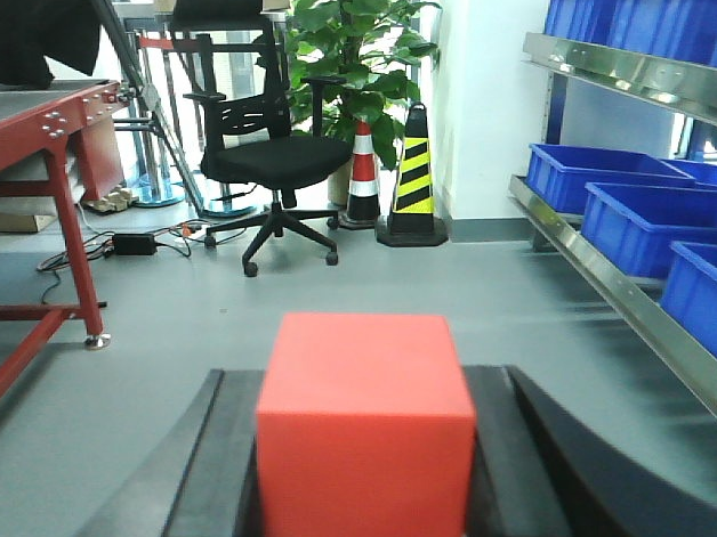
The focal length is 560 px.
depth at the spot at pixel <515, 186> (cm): 226.3
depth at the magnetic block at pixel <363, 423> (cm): 8.1
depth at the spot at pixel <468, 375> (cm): 9.5
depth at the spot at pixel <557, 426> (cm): 8.3
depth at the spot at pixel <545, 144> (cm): 218.0
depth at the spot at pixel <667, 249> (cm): 143.6
